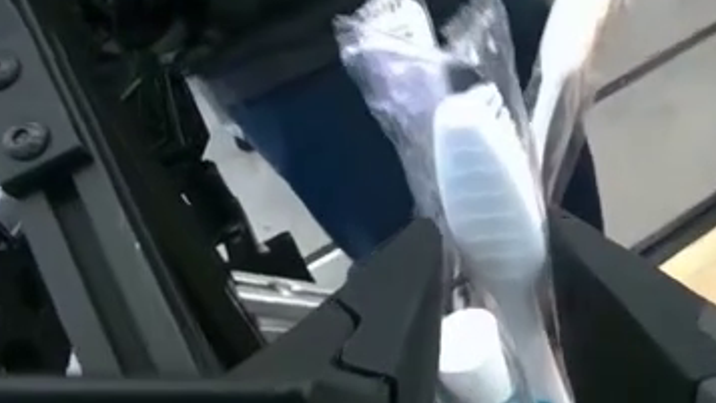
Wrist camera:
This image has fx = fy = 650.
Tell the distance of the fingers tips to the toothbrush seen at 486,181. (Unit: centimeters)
1.4cm
